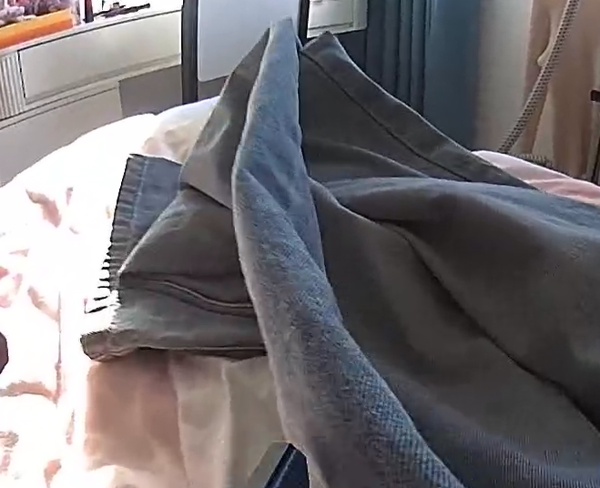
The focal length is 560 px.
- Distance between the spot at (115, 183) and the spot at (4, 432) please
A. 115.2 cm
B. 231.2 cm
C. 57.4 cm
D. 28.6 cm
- D.
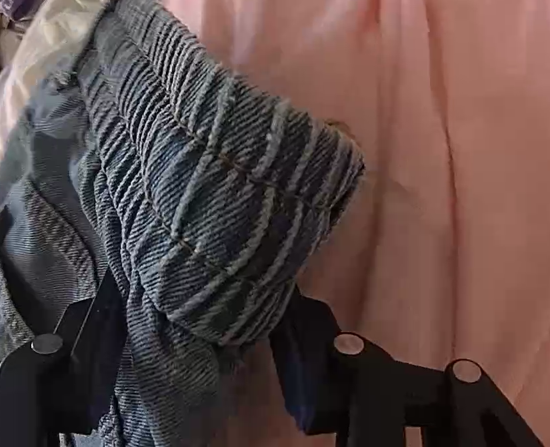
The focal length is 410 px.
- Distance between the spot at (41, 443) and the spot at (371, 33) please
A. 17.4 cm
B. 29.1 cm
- A.
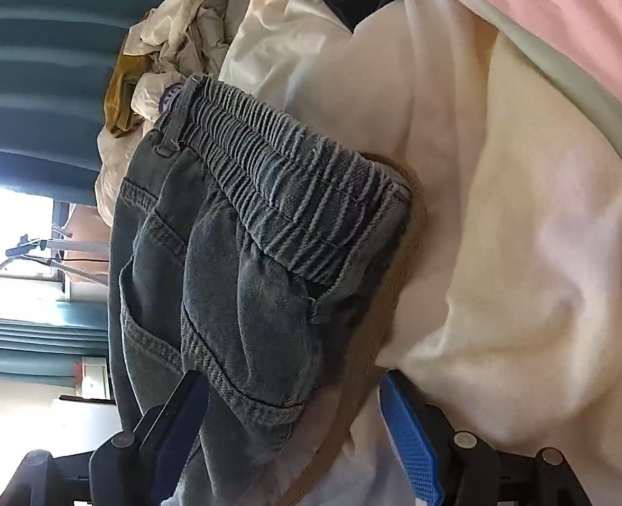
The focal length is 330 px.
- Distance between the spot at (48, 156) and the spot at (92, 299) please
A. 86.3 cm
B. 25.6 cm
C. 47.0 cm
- A.
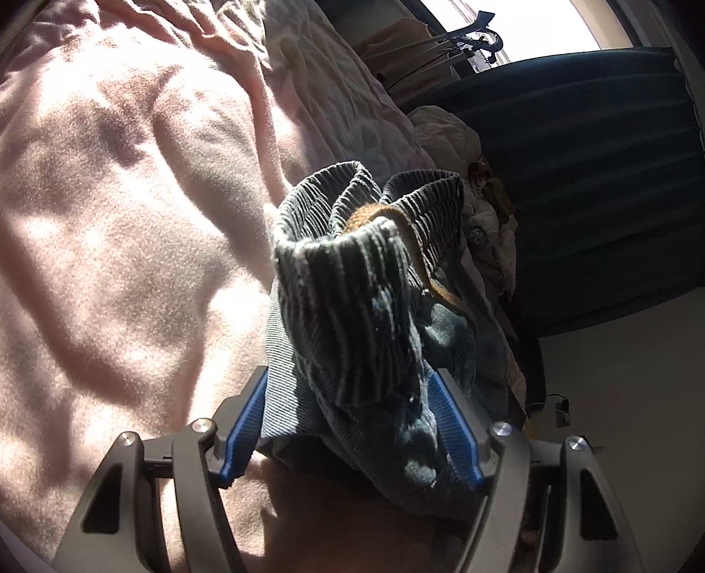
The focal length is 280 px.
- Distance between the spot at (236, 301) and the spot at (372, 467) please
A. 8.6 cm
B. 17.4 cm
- A.
